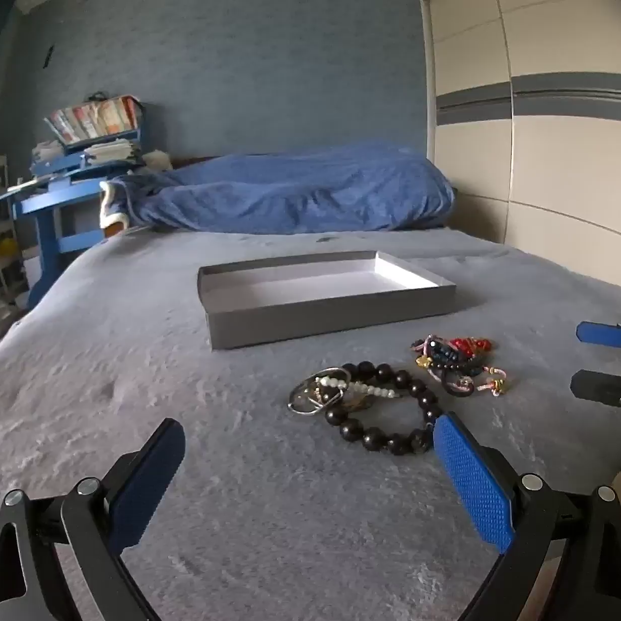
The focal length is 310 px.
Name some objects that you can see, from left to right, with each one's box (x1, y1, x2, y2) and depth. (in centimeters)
- book: [98, 100, 124, 134]; 111.0 cm
- blue blanket: [102, 144, 454, 234]; 110.7 cm
- gray open box: [197, 251, 455, 350]; 38.8 cm
- white bead bracelet: [315, 376, 400, 398]; 20.7 cm
- black bead bracelet: [321, 361, 443, 455]; 17.5 cm

